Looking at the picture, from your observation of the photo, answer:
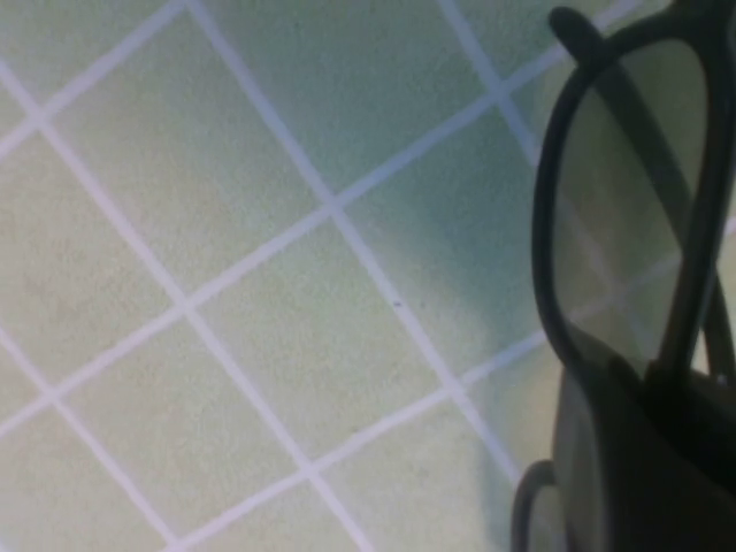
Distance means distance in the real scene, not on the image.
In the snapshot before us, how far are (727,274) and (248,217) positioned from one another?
107 mm

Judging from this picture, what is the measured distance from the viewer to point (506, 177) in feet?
0.50

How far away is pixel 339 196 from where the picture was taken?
15.5cm

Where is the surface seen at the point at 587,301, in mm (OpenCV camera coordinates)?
(50, 2, 158)

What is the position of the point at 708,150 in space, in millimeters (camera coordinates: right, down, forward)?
(71, -29, 146)

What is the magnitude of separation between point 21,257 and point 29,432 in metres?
0.04

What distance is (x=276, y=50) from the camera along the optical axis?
14.7cm

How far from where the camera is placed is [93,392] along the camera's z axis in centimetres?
17.1

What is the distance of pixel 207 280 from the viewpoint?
0.16 m

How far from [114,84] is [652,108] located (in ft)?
0.37

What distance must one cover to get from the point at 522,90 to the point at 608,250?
40 millimetres

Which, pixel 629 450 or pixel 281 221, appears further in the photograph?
pixel 281 221

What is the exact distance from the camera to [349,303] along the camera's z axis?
0.16 m

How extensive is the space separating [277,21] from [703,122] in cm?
9.0

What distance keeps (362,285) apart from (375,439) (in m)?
0.04

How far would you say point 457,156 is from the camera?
15.1cm

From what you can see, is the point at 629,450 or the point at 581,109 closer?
the point at 629,450

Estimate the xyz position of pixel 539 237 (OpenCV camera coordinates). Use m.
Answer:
(0.039, -0.012, 0.155)

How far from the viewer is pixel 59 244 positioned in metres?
0.16

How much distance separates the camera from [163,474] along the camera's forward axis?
6.95 inches
